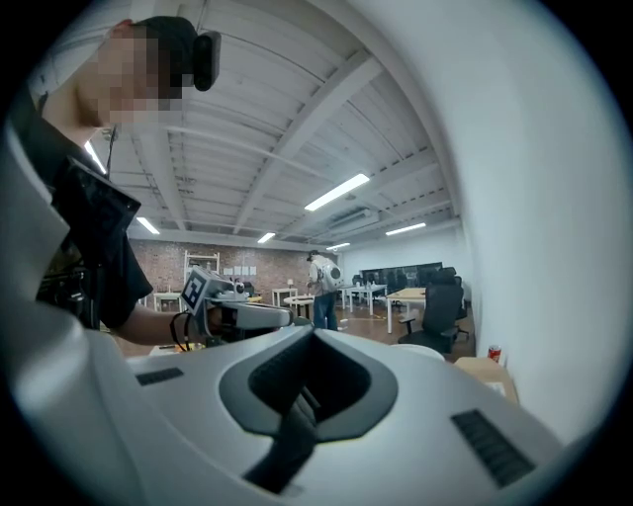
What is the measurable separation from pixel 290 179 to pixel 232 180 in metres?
1.108

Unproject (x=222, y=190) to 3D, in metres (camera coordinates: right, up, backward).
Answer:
(-1.949, 1.285, -2.724)

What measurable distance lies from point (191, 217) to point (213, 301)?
4.996 m

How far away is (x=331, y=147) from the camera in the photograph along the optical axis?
6.559 feet

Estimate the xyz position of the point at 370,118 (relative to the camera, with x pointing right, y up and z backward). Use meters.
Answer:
(0.698, 1.681, -1.450)

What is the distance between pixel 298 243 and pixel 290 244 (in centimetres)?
31.1

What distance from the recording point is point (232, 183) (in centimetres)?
257.9

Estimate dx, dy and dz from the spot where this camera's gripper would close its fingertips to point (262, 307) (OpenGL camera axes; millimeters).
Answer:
(-68, -28, -94)

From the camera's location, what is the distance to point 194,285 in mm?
203

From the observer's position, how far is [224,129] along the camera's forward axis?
1.427 metres

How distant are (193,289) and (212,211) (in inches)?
170.67

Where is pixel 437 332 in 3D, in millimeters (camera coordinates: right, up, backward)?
(1423, -944, -1321)

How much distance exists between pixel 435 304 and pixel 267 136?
3.115 m

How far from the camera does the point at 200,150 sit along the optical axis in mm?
1634

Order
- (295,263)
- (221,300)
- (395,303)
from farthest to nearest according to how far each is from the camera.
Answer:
1. (295,263)
2. (395,303)
3. (221,300)

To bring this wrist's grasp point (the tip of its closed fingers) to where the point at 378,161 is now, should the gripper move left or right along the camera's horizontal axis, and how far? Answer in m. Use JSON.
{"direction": "right", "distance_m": 1.126}

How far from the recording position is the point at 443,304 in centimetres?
141.9

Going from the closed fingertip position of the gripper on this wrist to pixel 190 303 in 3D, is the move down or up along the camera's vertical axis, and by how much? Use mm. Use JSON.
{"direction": "down", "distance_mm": 32}

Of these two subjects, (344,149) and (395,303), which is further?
(395,303)

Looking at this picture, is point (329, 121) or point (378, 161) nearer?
point (329, 121)

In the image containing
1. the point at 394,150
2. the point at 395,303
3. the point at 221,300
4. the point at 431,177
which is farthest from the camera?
the point at 395,303

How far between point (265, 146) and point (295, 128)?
2.211 ft

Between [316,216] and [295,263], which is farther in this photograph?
[295,263]

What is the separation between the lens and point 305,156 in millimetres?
2152

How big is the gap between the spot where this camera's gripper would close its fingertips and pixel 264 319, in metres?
0.113

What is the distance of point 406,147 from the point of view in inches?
75.30

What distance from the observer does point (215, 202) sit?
3095 millimetres
